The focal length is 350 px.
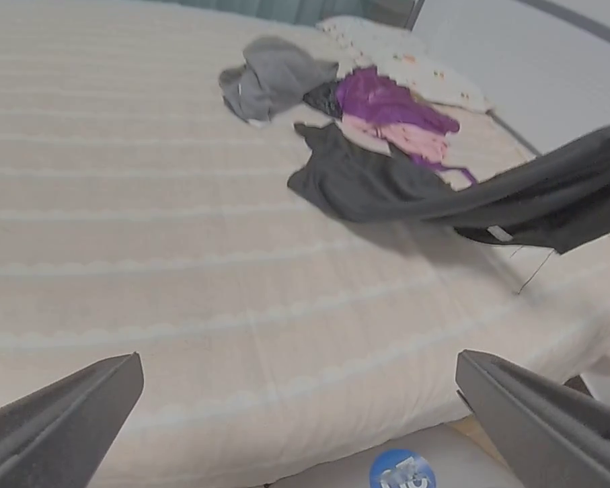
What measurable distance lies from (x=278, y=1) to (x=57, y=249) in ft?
5.52

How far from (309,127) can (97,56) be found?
50.0 cm

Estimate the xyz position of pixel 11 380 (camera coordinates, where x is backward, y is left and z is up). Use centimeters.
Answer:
(-22.5, 23.4, -11.9)

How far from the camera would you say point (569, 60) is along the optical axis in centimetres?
77.9

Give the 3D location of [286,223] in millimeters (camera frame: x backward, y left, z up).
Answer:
(-447, 24, 26)

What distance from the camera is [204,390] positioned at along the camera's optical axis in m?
0.28

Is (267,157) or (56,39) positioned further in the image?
(56,39)

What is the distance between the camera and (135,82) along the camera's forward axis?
582mm

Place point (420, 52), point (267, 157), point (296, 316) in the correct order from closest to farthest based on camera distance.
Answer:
1. point (296, 316)
2. point (267, 157)
3. point (420, 52)

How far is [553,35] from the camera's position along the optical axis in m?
0.81

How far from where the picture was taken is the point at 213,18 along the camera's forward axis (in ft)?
3.45

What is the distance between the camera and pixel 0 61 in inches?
19.75

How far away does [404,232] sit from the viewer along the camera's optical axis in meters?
0.51

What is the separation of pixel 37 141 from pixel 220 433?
444mm

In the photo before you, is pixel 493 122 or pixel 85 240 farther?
pixel 493 122

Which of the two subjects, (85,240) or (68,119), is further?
(68,119)

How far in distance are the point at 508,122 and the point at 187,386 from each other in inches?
46.48

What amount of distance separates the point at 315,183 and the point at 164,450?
0.38 metres

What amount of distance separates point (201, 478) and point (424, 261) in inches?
14.64

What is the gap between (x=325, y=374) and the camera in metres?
0.32

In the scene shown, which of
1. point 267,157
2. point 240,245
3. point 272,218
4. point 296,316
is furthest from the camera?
point 267,157

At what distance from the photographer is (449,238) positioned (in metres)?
0.53

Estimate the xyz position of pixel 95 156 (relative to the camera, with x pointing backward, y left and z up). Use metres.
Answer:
(-0.419, 0.286, 0.111)
